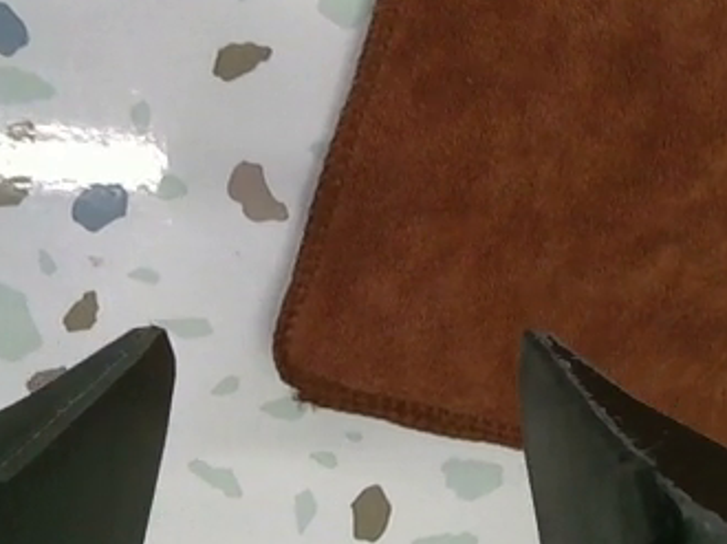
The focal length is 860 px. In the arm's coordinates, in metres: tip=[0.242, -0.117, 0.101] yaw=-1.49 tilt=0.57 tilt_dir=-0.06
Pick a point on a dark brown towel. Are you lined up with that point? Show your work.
Dark brown towel: at (714, 106)
Going straight down, the gripper lands at: (323, 209)
Error right in the image ≈ 0.105 m
Error up in the image ≈ 0.027 m
Image right, in the arm's axes = (cos(yaw), sin(yaw)) = (cos(-1.49), sin(-1.49)) = (0.081, -0.997)
Image up, in the arm's axes = (-sin(yaw), cos(yaw)) = (0.997, 0.081)
Move = error right × image right + error up × image up = 0.105 × (0.081, -0.997) + 0.027 × (0.997, 0.081) = (0.035, -0.102) m
New position = tip + move = (0.242, -0.117) + (0.035, -0.102) = (0.277, -0.219) m
Length of the move = √(0.035² + (-0.102)²) = 0.108 m
Lined up (within 0.02 m)? 0.108 ≥ 0.02, so no
